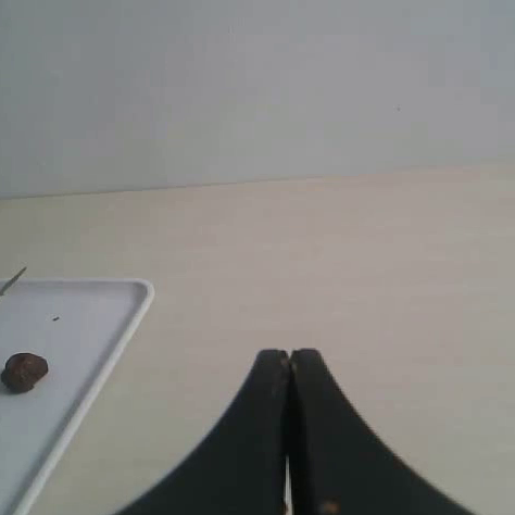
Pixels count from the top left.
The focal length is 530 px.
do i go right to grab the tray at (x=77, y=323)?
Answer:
nope
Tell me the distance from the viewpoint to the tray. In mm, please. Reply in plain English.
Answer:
About 467 millimeters.
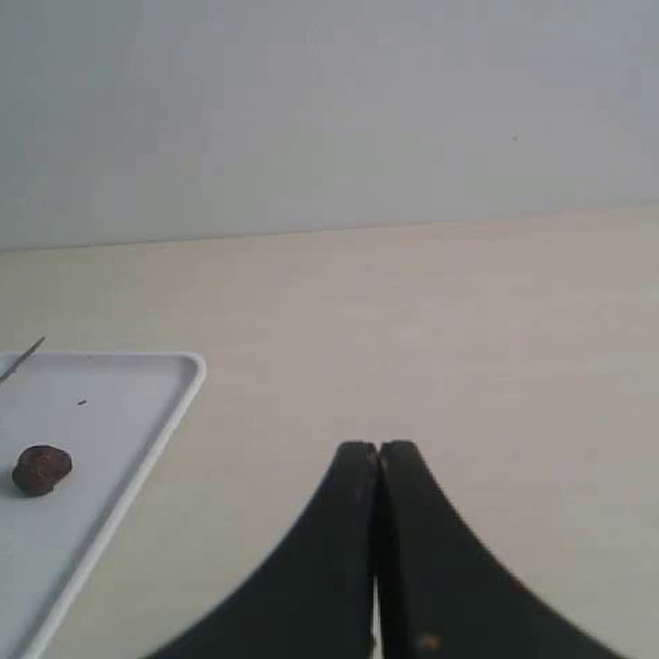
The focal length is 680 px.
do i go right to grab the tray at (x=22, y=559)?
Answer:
nope
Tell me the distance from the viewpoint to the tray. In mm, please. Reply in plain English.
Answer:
About 358 millimeters.
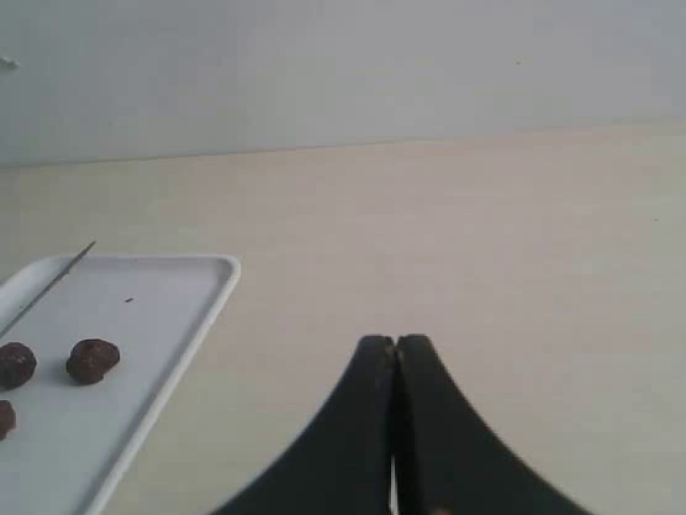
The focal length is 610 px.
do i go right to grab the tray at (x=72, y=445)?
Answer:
nope
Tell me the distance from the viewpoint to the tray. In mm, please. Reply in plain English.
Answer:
About 356 millimeters.
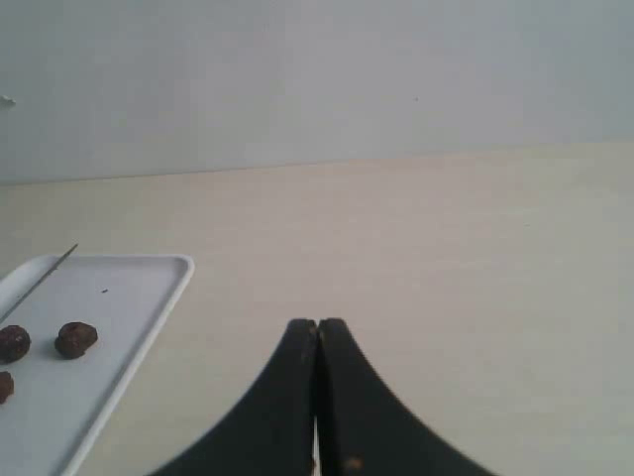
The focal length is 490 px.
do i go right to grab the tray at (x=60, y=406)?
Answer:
nope
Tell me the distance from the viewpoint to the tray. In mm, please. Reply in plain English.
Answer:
About 357 millimeters.
